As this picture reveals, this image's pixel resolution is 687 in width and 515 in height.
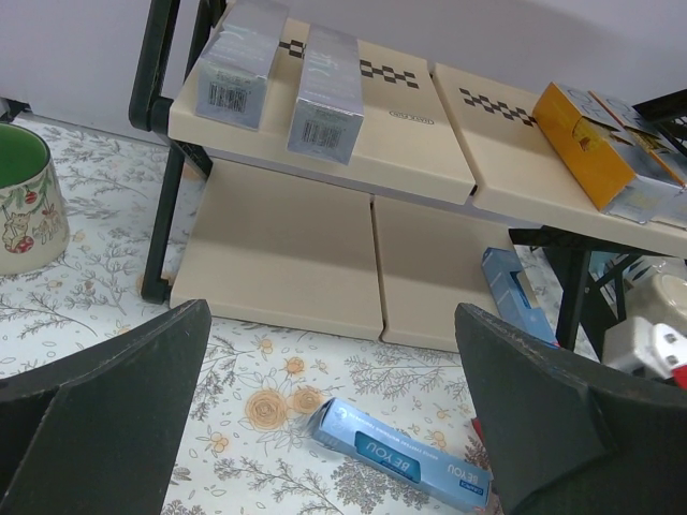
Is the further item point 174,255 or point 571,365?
point 174,255

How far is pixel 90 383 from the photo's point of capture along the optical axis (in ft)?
0.259

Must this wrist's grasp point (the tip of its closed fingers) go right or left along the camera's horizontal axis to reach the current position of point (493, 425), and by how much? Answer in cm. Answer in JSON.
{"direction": "right", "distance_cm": 4.5}

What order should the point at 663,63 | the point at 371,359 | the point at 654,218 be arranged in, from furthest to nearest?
the point at 663,63
the point at 371,359
the point at 654,218

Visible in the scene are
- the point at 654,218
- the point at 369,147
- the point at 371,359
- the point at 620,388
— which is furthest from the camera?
the point at 371,359

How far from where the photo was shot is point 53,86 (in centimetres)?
56.6

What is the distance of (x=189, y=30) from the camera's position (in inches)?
20.31

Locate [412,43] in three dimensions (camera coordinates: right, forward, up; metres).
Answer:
(0.100, 0.540, 0.281)

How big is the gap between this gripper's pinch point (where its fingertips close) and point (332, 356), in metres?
0.320

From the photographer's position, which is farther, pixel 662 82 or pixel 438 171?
pixel 662 82

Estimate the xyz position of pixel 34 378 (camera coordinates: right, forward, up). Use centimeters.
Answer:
(-5.7, 7.9, -2.2)

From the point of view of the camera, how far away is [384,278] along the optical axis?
522 mm

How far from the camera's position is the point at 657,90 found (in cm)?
58.2

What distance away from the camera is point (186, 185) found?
0.570m

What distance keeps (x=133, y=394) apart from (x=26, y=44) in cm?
63.0

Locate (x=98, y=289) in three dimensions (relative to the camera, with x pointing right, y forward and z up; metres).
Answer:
(-0.245, 0.432, -0.029)

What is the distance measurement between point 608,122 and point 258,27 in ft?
1.104

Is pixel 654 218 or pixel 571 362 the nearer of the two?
pixel 571 362

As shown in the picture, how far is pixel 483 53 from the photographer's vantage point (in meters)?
0.550

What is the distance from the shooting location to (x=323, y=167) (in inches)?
11.96

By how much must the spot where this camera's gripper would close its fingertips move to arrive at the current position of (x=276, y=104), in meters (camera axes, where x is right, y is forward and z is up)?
(-0.043, 0.168, 0.137)

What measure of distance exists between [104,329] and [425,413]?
0.335 meters

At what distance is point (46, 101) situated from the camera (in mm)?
582

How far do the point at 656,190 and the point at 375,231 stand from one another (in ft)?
1.056

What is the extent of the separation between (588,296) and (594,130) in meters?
0.267

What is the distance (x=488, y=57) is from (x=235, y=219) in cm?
39.5

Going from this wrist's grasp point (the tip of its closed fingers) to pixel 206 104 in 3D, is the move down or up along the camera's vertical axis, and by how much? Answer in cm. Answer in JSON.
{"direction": "up", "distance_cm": 11.9}
